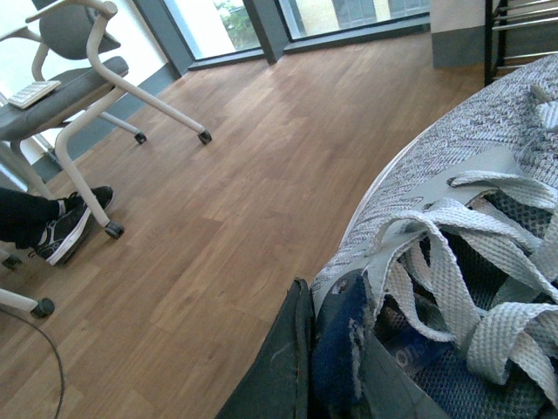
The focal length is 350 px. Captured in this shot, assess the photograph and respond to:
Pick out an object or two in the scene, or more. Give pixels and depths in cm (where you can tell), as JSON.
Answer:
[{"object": "black shoe", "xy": [61, 227]}, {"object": "wheeled chair", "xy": [79, 78], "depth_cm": 103.2}]

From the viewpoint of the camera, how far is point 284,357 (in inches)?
2.64

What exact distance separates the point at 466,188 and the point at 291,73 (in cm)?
164.7

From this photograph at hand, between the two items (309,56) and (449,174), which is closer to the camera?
(449,174)

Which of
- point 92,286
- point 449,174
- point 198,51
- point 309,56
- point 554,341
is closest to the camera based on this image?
point 554,341

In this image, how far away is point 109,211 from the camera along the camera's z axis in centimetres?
137.1

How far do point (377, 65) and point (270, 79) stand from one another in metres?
0.55

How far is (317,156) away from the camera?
3.463 feet

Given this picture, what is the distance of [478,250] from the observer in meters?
0.10

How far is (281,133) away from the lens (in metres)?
1.26

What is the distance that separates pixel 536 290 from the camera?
0.10m

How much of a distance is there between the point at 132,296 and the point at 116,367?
0.21 meters

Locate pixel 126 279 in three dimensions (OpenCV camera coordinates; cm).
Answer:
(-44.4, 19.1, 101.3)

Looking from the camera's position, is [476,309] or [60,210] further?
[60,210]

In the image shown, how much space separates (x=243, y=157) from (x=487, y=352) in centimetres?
119.0

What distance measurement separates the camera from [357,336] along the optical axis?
0.239 feet

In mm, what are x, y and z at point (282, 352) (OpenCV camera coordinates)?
(1, 27, 68)

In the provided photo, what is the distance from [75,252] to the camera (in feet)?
4.10
